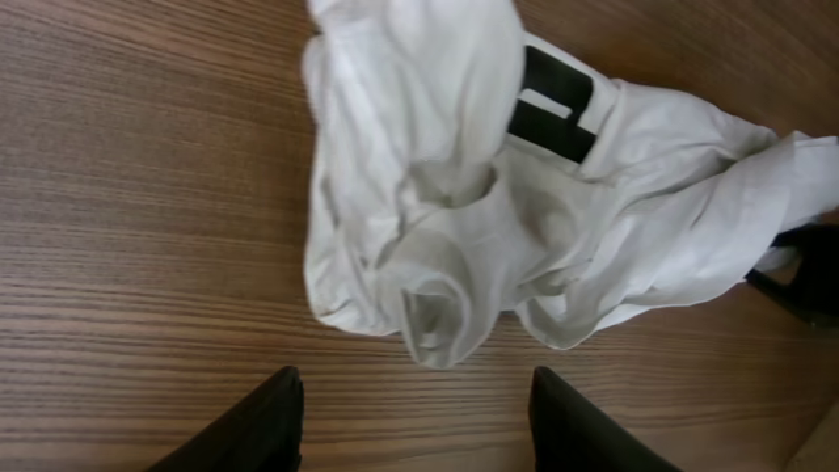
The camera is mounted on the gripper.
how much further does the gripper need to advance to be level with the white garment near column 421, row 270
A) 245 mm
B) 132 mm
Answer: B) 132 mm
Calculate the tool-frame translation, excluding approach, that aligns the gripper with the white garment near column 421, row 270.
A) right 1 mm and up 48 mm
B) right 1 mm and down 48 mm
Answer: B) right 1 mm and down 48 mm
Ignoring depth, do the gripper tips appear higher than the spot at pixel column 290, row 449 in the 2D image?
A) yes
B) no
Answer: A) yes
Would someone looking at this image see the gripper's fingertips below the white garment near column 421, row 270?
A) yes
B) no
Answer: A) yes
